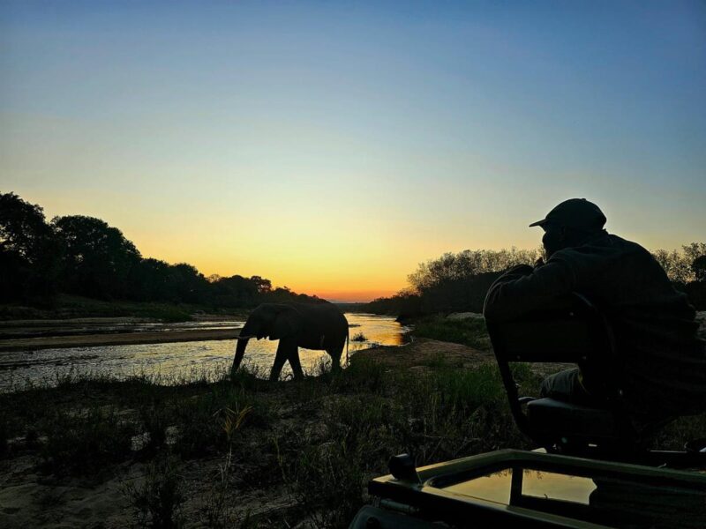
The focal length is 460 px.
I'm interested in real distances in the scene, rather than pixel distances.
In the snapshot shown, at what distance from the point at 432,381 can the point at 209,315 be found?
2622 inches

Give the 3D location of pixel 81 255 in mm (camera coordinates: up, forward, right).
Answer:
(1445, 71562, -42304)

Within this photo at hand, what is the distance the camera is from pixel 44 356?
1656 cm

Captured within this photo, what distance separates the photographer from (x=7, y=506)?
3.66 meters

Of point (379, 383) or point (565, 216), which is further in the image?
point (379, 383)

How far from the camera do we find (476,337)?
30.0 metres

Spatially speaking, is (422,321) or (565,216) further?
(422,321)

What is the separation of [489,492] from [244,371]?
366 inches

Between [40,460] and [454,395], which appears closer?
[40,460]

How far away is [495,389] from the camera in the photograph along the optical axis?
22.2 ft

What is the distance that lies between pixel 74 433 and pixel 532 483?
5354 millimetres

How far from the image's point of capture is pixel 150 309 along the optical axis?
61906 millimetres

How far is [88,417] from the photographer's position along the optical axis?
18.9 ft

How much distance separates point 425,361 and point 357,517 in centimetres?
1465

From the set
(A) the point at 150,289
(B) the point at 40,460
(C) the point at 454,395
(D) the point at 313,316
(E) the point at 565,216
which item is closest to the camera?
(E) the point at 565,216

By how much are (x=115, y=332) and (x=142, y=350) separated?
9952 millimetres

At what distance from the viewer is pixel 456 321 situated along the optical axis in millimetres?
47906

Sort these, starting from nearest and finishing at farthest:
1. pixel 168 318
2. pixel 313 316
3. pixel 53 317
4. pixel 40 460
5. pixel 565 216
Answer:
pixel 565 216 < pixel 40 460 < pixel 313 316 < pixel 53 317 < pixel 168 318

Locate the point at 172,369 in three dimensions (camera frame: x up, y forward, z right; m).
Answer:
(-3.21, 13.98, -5.49)

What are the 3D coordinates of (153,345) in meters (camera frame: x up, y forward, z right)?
(-3.81, 21.66, -9.43)

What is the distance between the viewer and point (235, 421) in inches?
220

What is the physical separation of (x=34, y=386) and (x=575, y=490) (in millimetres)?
11865

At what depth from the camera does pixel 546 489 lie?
1.54 metres
